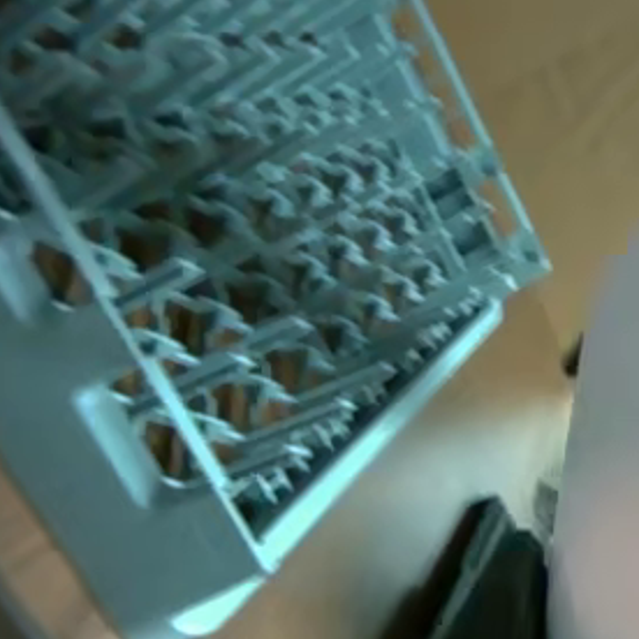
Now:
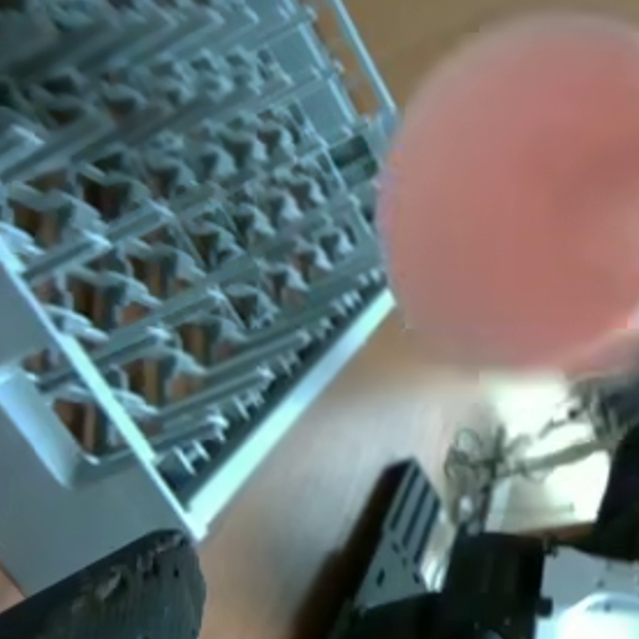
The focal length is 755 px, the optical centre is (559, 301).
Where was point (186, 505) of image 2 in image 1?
[259, 537]
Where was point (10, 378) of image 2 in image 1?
[100, 399]
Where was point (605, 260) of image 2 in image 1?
moved
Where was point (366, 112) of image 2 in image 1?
[461, 145]
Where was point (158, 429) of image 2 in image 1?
[241, 455]
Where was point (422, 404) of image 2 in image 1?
[510, 438]
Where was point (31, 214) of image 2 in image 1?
[136, 242]
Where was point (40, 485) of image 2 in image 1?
[122, 507]
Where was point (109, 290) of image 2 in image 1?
[203, 316]
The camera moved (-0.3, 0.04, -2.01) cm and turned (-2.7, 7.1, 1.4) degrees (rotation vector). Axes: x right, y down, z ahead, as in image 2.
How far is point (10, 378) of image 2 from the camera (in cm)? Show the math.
In image 1: (100, 399)
Lens distortion: too large to triangulate
Estimated depth ≈ 32.3 cm
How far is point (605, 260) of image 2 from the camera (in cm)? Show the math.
In image 1: it moved, so can't triangulate
Estimated depth ≈ 14.6 cm
